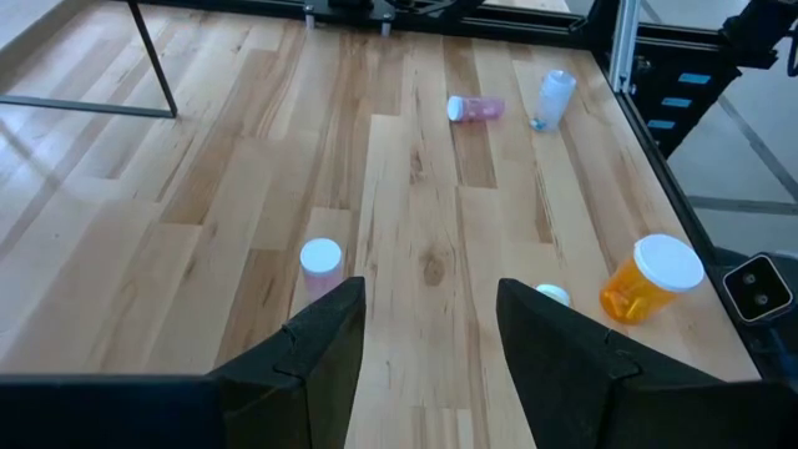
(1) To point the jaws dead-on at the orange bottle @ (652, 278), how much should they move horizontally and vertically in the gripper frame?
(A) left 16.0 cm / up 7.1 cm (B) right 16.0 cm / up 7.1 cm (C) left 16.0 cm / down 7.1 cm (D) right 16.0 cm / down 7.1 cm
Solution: D
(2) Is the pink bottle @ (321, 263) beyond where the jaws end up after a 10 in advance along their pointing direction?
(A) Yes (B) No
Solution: B
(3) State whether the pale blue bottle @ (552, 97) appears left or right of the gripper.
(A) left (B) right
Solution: B
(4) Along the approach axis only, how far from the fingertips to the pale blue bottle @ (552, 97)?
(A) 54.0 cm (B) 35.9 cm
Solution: B
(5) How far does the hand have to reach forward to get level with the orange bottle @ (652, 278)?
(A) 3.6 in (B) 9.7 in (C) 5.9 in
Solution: C
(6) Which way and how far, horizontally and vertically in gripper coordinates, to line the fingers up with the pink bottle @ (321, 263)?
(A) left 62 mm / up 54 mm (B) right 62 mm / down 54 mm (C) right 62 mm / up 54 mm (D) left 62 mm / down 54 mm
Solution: D
